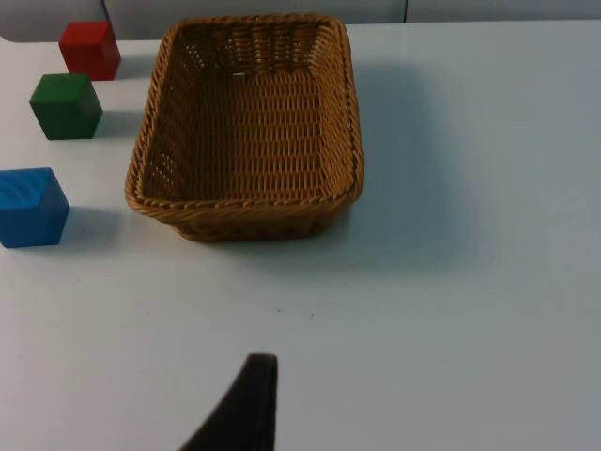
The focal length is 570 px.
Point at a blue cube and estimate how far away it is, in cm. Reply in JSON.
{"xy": [31, 206], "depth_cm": 48.5}
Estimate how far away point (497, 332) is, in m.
0.441
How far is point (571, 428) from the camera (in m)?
0.389
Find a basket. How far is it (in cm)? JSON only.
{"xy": [250, 121], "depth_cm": 61.6}
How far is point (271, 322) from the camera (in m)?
0.455
